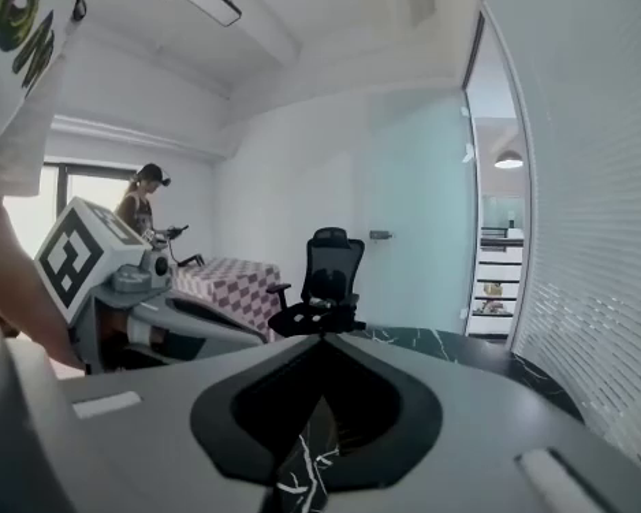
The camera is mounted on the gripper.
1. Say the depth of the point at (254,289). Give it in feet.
4.9
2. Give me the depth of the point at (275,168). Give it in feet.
7.2
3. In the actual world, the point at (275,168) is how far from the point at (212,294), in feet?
5.2
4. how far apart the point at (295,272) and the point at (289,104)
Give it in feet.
6.5
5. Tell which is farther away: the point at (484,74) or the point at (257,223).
point at (257,223)
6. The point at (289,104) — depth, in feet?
6.7
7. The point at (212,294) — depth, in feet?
3.9
